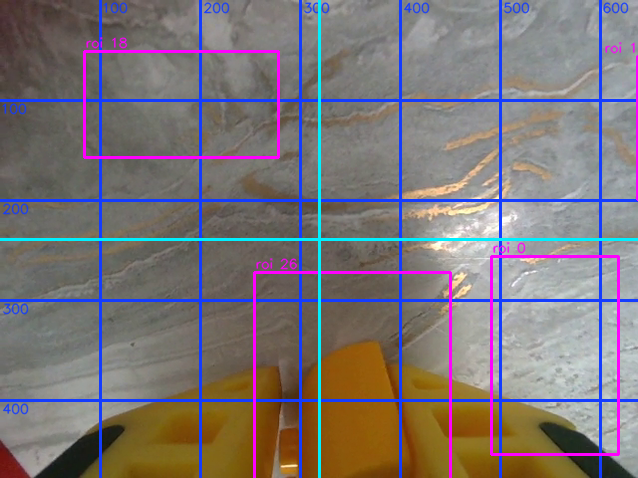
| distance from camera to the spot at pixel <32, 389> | 8.8 cm |
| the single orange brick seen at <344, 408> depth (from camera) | 7.4 cm |
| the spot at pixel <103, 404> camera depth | 9.1 cm |
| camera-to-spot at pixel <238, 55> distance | 6.7 cm |
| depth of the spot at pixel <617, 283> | 8.8 cm |
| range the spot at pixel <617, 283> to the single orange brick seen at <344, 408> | 6.9 cm |
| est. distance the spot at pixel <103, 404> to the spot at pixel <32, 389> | 1.6 cm |
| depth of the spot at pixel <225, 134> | 7.2 cm |
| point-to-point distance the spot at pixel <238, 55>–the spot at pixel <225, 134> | 1.4 cm |
